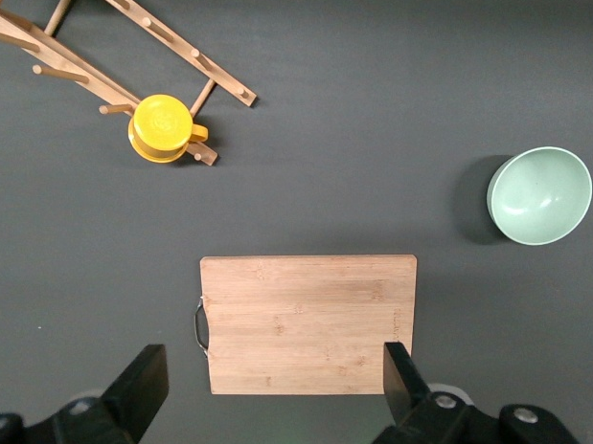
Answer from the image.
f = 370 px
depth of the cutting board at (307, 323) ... 58.8 centimeters
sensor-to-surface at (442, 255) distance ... 56.9 centimeters
